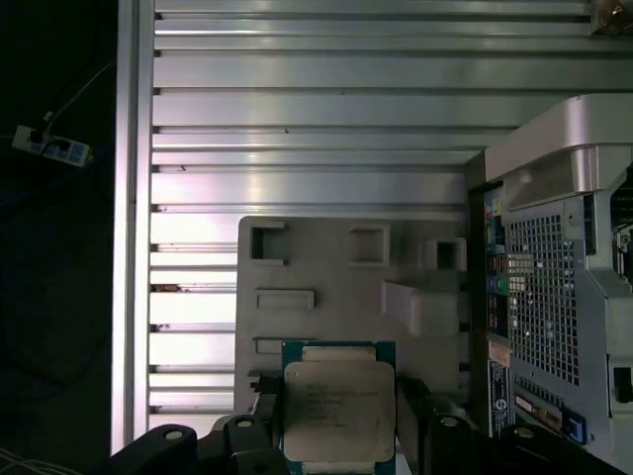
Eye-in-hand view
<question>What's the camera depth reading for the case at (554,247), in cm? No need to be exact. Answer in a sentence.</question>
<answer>In this image, the depth of the case at (554,247) is roughly 27 cm.</answer>
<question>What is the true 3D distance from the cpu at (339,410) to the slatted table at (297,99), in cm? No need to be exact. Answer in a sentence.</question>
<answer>Between the cpu at (339,410) and the slatted table at (297,99), the distance is 32 cm.</answer>
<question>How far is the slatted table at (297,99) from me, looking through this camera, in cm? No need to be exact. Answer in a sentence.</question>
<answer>As far as I can tell, the slatted table at (297,99) is 40 cm from the camera.</answer>
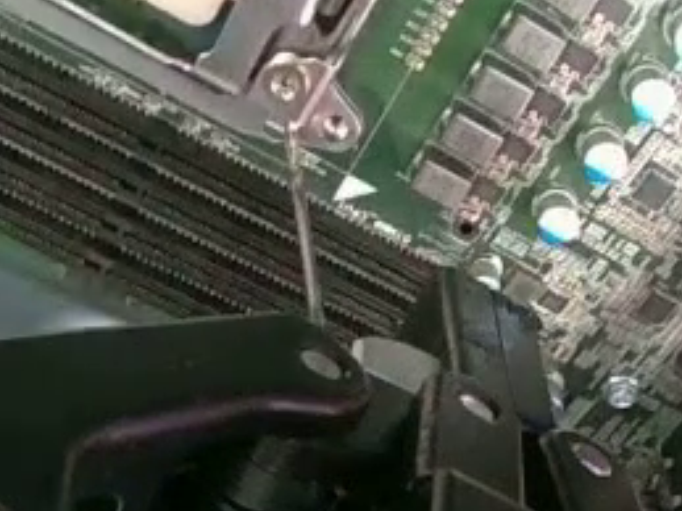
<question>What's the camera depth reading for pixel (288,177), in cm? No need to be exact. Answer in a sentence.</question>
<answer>In this image, the depth of pixel (288,177) is roughly 21 cm.</answer>
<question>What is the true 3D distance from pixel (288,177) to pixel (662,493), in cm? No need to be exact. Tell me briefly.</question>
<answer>Between pixel (288,177) and pixel (662,493), the distance is 11 cm.</answer>
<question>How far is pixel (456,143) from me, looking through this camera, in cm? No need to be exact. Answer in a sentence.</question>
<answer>As far as I can tell, pixel (456,143) is 20 cm from the camera.</answer>
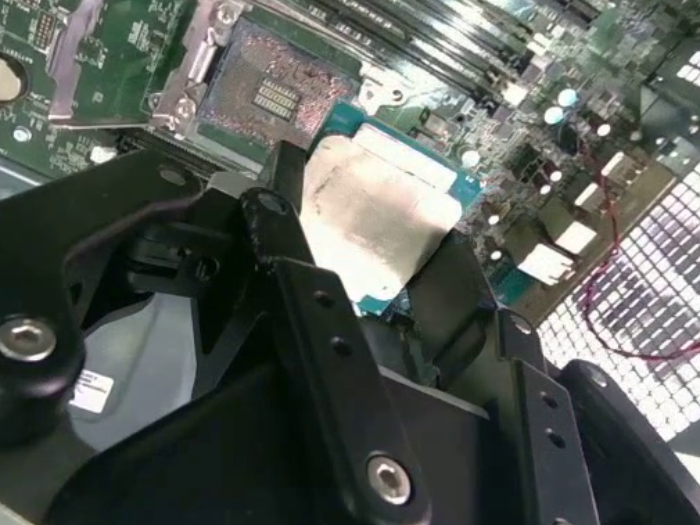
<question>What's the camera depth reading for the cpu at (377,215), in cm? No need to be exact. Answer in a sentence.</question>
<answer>In this image, the depth of the cpu at (377,215) is roughly 15 cm.</answer>
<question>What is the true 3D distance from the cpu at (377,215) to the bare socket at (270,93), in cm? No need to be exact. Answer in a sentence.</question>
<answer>Between the cpu at (377,215) and the bare socket at (270,93), the distance is 12 cm.</answer>
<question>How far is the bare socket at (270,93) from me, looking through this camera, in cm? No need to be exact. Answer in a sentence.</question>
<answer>As far as I can tell, the bare socket at (270,93) is 24 cm from the camera.</answer>
